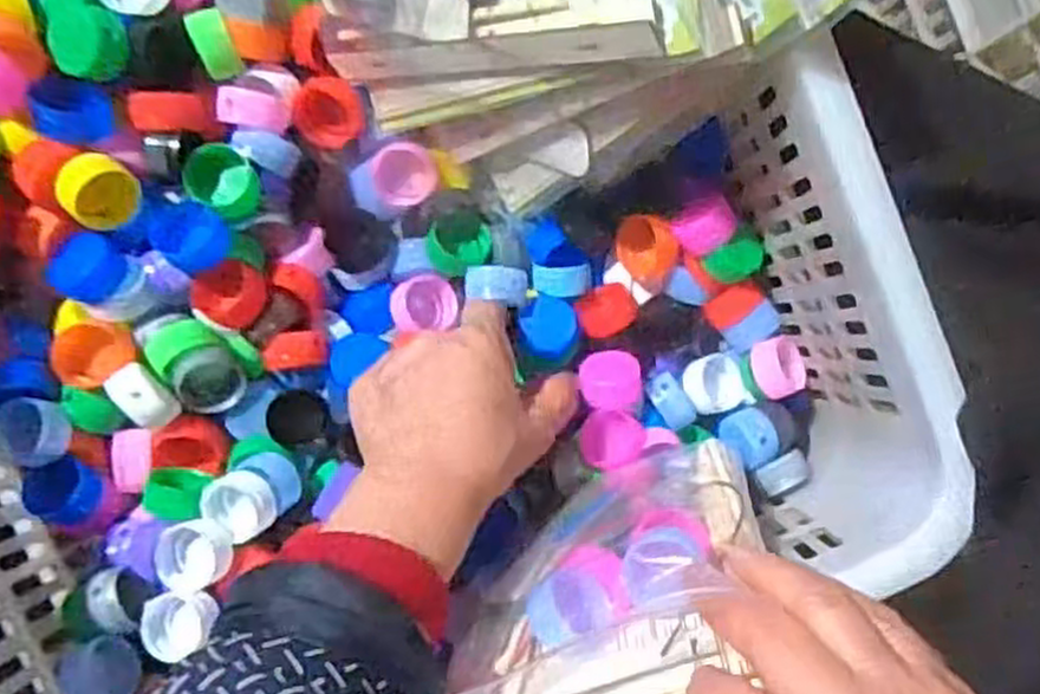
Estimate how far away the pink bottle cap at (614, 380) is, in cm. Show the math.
Edges: (577, 381), (643, 380)
Physical size ≈ 3.6 cm
Size in the image = sqrt((643 - 577)^2 + (381 - 380)^2) = 66 px
Focal length ≈ 940 px
Distance = focal length * physical size / size in the image = 940 * 3.6 / 66 = 51.3 cm
